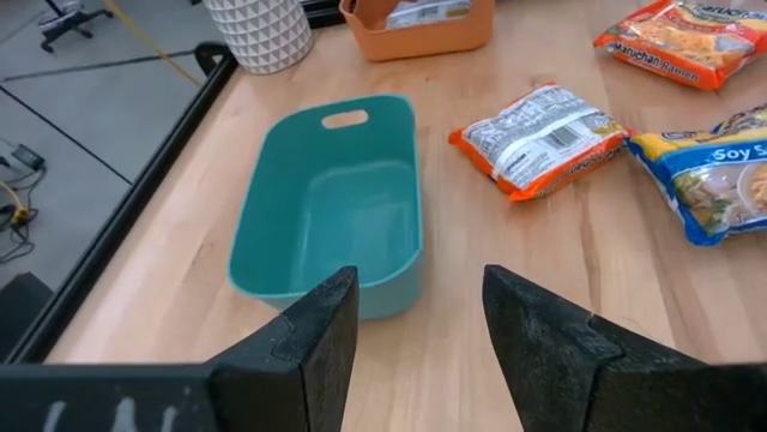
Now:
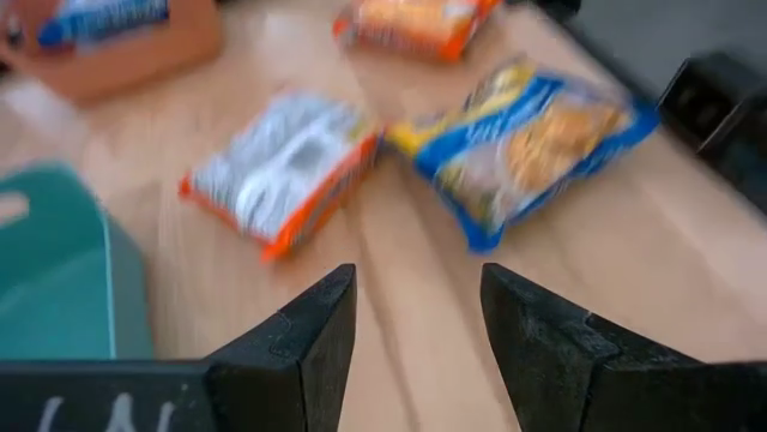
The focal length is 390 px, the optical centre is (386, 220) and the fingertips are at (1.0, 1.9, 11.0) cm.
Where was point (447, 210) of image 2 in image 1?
[671, 206]
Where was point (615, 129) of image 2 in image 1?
out of view
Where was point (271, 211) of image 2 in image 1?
[526, 169]
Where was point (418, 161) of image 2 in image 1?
[659, 164]
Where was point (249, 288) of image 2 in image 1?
[489, 218]
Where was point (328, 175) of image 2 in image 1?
[577, 155]
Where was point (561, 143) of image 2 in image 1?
out of view
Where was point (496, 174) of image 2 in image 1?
[736, 189]
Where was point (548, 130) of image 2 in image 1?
out of view
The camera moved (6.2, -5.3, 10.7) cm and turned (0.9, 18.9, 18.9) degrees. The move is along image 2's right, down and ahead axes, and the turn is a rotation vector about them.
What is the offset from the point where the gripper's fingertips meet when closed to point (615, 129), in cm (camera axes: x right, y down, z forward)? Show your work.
Match in image 1: out of view, so can't triangulate
Depth ≈ 23.8 cm
Right of the camera ≈ 14.2 cm
Down from the camera ≈ -5.6 cm
Offset = (right, down, depth) - fingertips = (14.2, -5.6, 23.8) - (1.0, 1.9, 11.0) = (13.2, -7.5, 12.8) cm
Between the fingers? no
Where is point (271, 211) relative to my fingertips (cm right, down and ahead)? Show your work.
Match in image 1: (526, 169)
Lens distortion: small
With the camera's turn undone = (526, 169) rotated by (-0.9, -18.9, -18.9) degrees = (372, 158)
Shift in x = 372 - 271 = 101 px
Pixels from centre = 372 - 386 = -14 px
Depth = (focal length * move right - pixels from centre * move ahead) / shift = (390 * 6.2 - (-14) * 10.7) / 101 = (2418 - (-149.8)) / 101 = 2567.8 / 101 = 25.4 cm
Right of the camera = (x - centre x) * depth / focal length = (271 - 386) * 25.4 / 390 = -7.5 cm
Down from the camera = (y - centre y) * depth / focal length = (211 - 220) * 25.4 / 390 = -0.6 cm
Offset = (right, down, depth) - fingertips = (-7.5, -0.6, 25.4) - (1.0, 1.9, 11.0) = (-8.5, -2.5, 14.4) cm
Between the fingers? no
